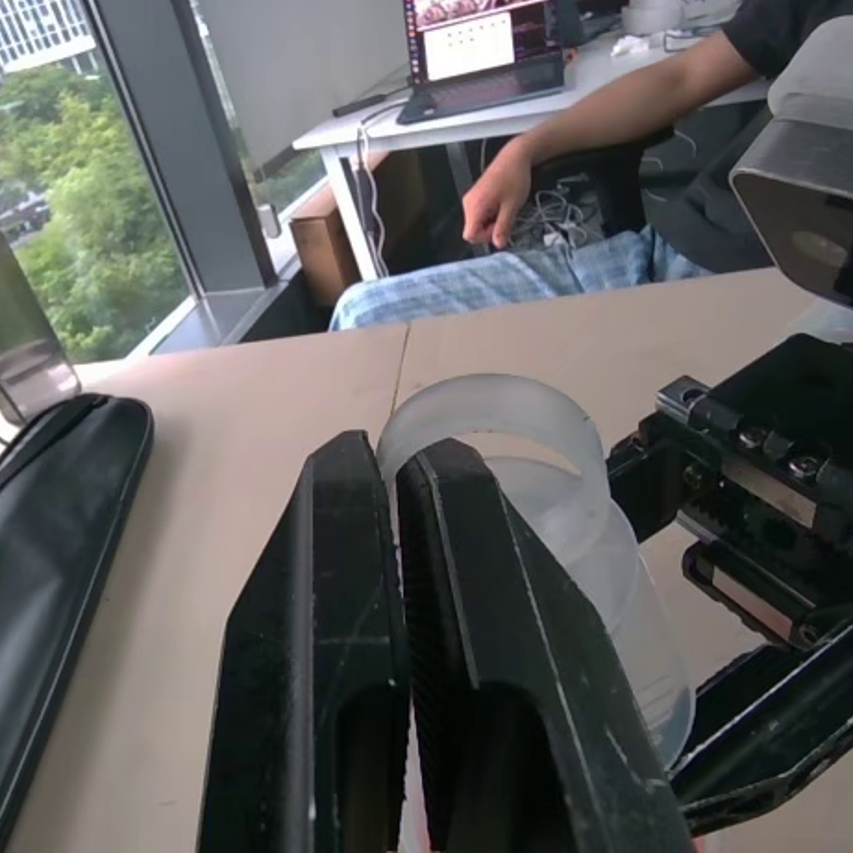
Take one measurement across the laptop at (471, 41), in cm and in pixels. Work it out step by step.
True span ≈ 23.9 cm
Edge pixels: (408, 51), (555, 29)
Apparent span = √((555 - 408)² + (51 - 29)²) = 149 px
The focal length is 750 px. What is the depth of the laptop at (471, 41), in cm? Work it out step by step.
Depth = focal length × true span / apparent span = 750 × 23.9 / 149 = 120.3 cm
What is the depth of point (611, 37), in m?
1.308
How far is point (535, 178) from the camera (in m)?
0.913
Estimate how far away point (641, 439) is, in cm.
15.9
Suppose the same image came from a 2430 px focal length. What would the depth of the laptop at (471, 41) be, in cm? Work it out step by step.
Depth = focal length × true span / apparent span = 2430 × 23.9 / 149 = 389.8 cm
